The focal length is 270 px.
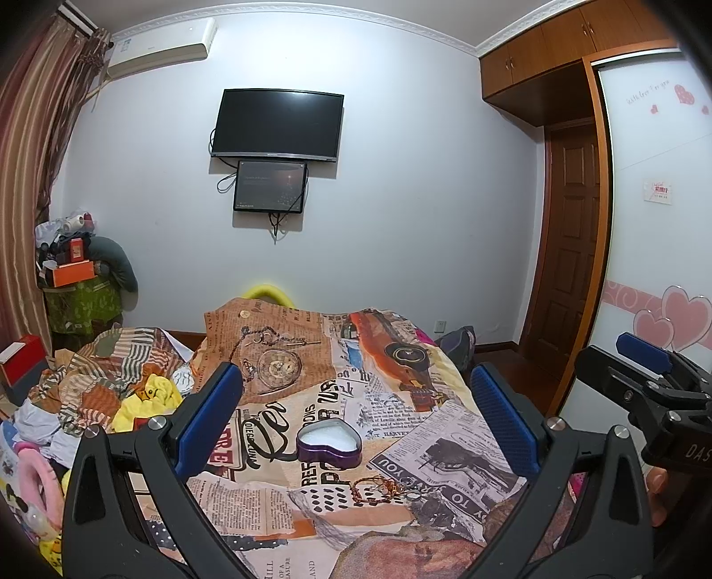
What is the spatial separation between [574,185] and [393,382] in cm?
201.2

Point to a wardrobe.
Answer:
(659, 223)

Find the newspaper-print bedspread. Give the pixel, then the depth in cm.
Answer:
(445, 450), 38.4 cm

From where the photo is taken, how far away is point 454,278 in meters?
1.87

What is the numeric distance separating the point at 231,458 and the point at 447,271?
1.76 metres

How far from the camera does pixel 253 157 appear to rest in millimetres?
1329

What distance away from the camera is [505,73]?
4.125 ft

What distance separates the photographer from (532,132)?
1749mm

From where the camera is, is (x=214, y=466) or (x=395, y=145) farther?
(x=395, y=145)

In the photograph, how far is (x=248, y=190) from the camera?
4.418 ft

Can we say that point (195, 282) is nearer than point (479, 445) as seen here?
No

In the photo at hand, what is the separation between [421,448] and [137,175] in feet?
6.33

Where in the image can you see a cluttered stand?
(80,285)

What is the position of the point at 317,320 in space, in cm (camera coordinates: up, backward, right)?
(-12.7, -101.3, -14.7)

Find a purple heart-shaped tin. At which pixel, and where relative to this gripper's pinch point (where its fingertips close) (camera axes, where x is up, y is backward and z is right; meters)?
(329, 448), offset (-0.201, -0.219, -0.039)

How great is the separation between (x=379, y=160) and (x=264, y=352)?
131.7 cm

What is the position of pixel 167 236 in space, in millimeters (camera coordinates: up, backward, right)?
(304, -1338, -1137)

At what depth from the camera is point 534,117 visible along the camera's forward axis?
1579mm

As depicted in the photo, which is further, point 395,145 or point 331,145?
point 395,145

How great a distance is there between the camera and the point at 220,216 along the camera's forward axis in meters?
1.41

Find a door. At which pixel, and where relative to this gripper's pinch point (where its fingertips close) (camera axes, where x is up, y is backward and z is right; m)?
(570, 250), offset (0.312, -1.454, 1.604)

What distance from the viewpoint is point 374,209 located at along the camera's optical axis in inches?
63.53
